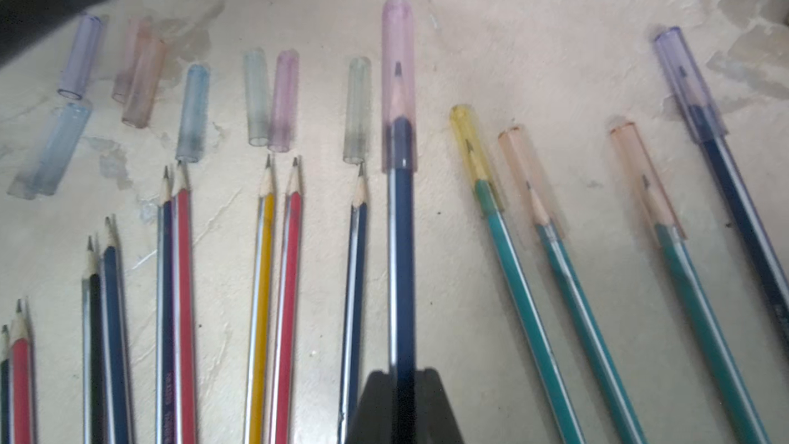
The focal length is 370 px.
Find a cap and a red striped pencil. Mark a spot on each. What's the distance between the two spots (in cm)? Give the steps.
Cap: at (688, 85), depth ≈ 15.2 cm
Red striped pencil: at (22, 422), depth ≈ 16.5 cm
Gap across the image ≈ 31.5 cm
Depth gap = 16.5 - 15.2 = 1.3 cm
Total distance = √(gap across the image² + depth gap²) = √(31.5² + 1.3²) = 31.5 cm
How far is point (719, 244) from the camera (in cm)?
14.3
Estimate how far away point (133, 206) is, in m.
0.187
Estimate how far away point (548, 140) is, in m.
0.163
